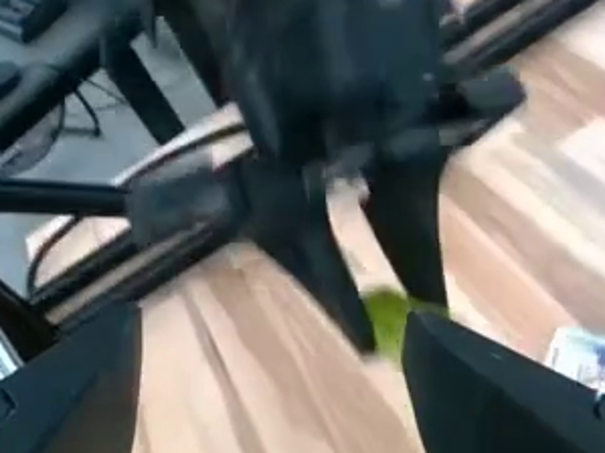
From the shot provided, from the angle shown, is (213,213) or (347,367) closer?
(213,213)

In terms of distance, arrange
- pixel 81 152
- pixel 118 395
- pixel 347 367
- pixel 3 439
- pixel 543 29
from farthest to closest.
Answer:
pixel 81 152, pixel 543 29, pixel 347 367, pixel 118 395, pixel 3 439

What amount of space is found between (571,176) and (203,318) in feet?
1.012

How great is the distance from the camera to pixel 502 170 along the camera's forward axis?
545 millimetres

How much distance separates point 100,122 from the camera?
2345 millimetres

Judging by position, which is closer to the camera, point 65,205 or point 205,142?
point 65,205

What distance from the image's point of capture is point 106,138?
2265 millimetres

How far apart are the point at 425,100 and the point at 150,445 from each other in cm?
35.0

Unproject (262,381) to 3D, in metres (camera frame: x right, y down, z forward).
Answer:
(-0.032, 0.117, 0.501)

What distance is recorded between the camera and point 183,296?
57.8 cm

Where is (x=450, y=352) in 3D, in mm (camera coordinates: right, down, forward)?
(19, 17, 92)

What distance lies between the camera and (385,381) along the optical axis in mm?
469

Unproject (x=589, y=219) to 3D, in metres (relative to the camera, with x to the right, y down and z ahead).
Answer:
(0.200, -0.005, 0.495)

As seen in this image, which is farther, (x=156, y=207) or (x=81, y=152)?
(x=81, y=152)

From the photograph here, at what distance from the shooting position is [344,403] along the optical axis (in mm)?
468

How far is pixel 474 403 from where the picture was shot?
8.6 centimetres

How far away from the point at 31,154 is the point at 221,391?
211.3cm

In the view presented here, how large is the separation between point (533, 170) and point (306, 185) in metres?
0.329

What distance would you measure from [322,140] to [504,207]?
0.953ft

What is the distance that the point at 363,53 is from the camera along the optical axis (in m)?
0.236

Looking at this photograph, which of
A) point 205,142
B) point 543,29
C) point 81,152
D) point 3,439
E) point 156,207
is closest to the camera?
point 3,439

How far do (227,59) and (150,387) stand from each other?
0.338 meters

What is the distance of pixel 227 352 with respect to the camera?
0.526 meters
